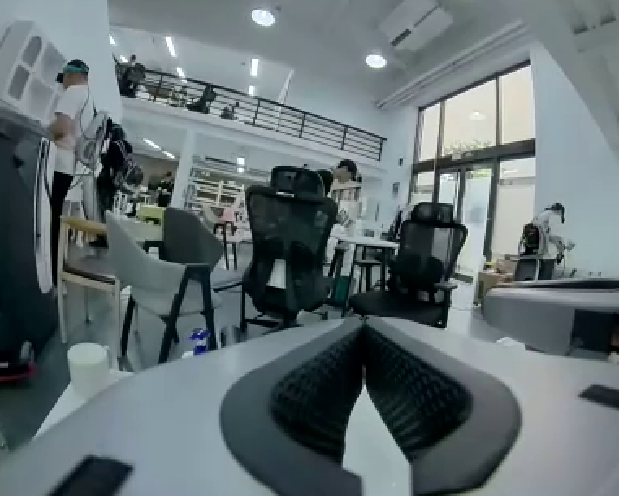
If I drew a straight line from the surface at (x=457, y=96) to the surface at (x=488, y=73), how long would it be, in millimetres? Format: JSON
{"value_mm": 993}
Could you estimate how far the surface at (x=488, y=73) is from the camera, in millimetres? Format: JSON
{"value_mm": 3356}
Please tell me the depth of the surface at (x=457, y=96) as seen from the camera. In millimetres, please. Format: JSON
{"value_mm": 4327}
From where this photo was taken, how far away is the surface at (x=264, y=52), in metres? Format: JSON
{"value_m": 5.026}
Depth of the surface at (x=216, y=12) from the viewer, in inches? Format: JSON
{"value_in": 167.2}
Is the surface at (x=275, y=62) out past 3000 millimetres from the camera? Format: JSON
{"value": true}
